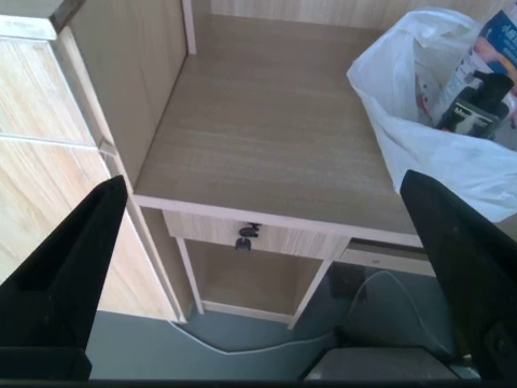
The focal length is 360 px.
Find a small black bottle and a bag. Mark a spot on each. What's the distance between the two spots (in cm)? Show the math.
Small black bottle: pixel (477, 112), depth ≈ 45.5 cm
Bag: pixel (481, 167), depth ≈ 41.8 cm
Difference across the image ≈ 7.6 cm
Depth difference = 45.5 - 41.8 = 3.7 cm
Straight-line distance = sqrt(difference across the image^2 + depth difference^2) = sqrt(7.6^2 + 3.7^2) = 8.5 cm
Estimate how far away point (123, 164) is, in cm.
44.7
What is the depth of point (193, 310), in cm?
109.3
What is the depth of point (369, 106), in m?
0.497
